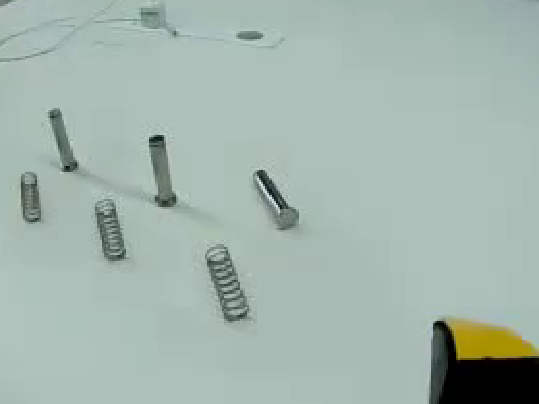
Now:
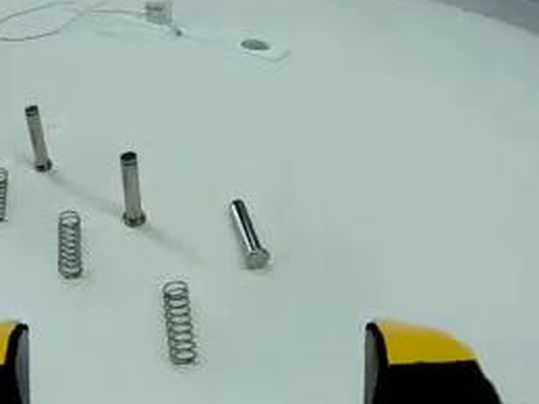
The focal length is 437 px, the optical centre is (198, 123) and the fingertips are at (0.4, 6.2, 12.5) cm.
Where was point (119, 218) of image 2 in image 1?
[151, 201]
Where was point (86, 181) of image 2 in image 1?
[111, 174]
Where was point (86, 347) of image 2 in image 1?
[138, 319]
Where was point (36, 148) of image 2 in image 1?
[61, 149]
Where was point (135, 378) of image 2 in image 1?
[185, 343]
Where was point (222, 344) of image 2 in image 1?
[266, 302]
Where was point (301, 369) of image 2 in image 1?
[345, 313]
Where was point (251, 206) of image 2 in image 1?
[274, 173]
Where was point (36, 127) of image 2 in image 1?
[60, 129]
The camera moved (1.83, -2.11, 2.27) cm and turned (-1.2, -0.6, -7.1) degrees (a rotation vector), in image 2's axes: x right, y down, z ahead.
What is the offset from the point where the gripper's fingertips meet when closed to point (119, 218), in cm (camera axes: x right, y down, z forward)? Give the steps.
Same point in image 1: (151, 201)
Lens distortion: small
With the camera's turn undone = (151, 201) rotated by (1.2, 0.6, 7.1) degrees = (147, 185)
Disparity in y = 185 - 218 = -33 px
Pixels from centre = 185 - 123 = 62 px
Depth = (focal length × move down - pixels from centre × move ahead) / disparity = (437 × (-2.11) - 62 × 2.27) / (-33) = (-922.07 - 140.74) / (-33) = -1062.81 / (-33) = 32.2 cm
Right of the camera ≈ -6.0 cm
Down from the camera ≈ 7.2 cm
From the fingertips = (right, down, depth) - fingertips = (-6.0, 7.2, 32.2) - (0.4, 6.2, 12.5) = (-6.4, 1.0, 19.7) cm
Between the fingers? no
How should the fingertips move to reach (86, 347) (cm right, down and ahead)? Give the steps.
Same point in image 1: (138, 319)
Lens distortion: too large to triangulate
Estimated depth ≈ 22.1 cm
Right of the camera ≈ -6.4 cm
Down from the camera ≈ 12.8 cm
From the fingertips = (right, down, depth) - fingertips = (-6.4, 12.8, 22.1) - (0.4, 6.2, 12.5) = (-6.8, 6.6, 9.6) cm
Between the fingers? no
